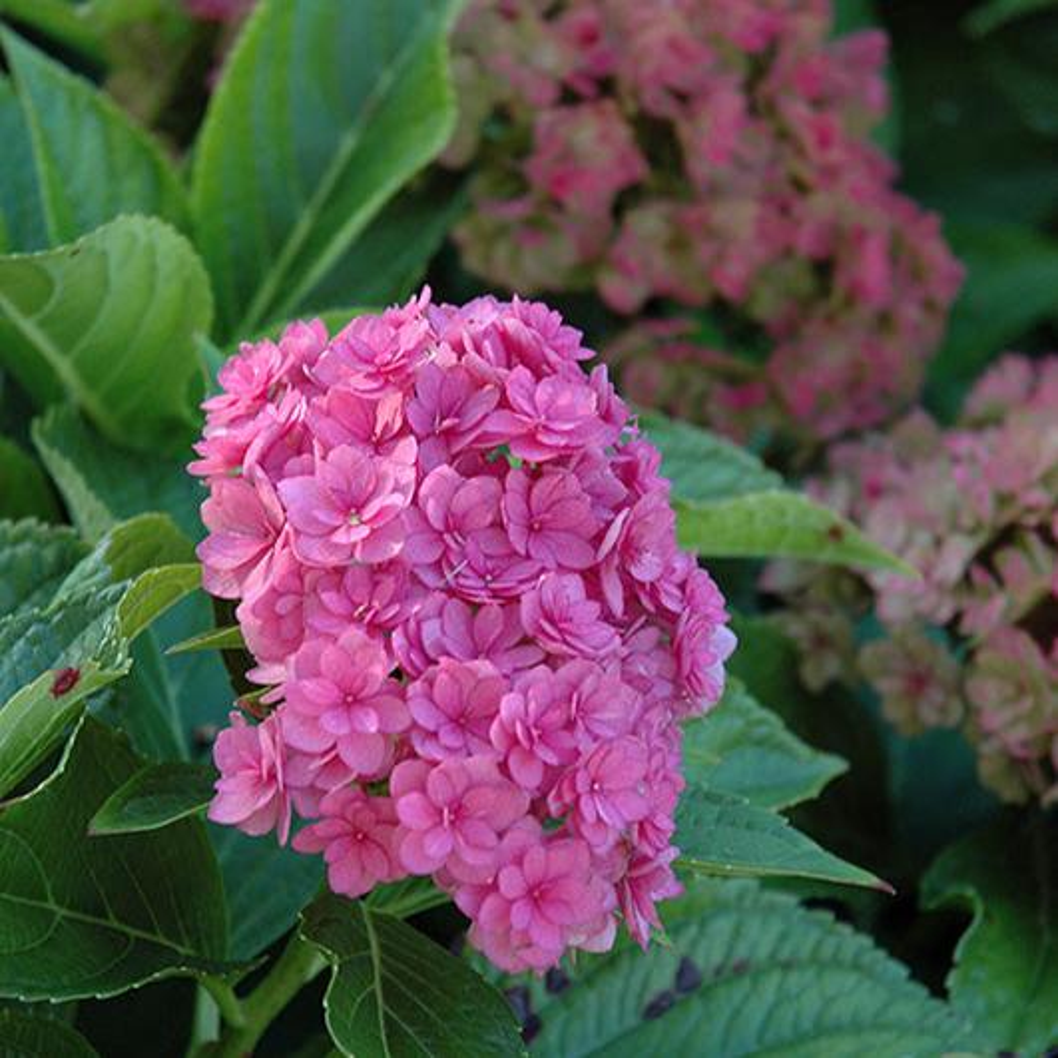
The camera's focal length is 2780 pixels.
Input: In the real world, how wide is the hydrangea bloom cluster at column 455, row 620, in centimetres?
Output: 12.3 cm.
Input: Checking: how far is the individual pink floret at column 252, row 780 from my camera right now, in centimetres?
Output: 67.9 cm.
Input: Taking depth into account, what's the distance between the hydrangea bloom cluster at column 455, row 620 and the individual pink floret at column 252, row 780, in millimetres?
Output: 63 mm.
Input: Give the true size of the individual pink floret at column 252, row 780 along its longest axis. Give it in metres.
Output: 0.029 m.
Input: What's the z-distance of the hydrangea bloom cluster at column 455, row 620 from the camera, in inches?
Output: 26.9 in.
